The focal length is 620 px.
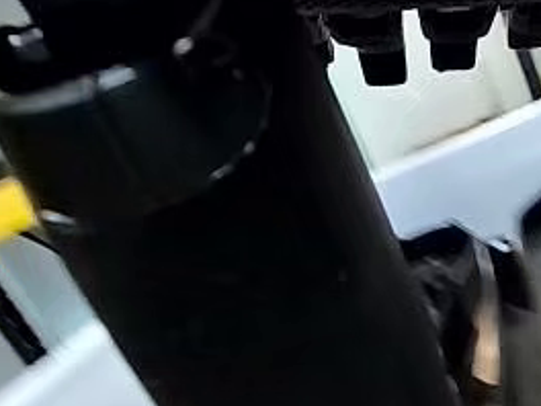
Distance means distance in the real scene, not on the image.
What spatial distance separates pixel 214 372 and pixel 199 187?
2.0 centimetres

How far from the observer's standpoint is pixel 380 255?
2.58 inches

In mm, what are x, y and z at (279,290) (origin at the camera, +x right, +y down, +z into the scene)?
(1, 8, 61)

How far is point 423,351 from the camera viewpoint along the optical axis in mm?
70

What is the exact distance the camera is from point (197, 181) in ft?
0.186

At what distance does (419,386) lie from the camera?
0.069m

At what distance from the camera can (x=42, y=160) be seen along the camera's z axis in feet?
0.189

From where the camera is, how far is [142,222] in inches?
2.29

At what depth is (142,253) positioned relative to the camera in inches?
2.34

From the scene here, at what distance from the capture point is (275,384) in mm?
65

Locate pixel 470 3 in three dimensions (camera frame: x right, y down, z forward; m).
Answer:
(0.023, -0.024, 0.071)

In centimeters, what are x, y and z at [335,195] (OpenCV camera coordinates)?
(0.6, -0.1, 6.1)

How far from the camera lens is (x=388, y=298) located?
6.6cm
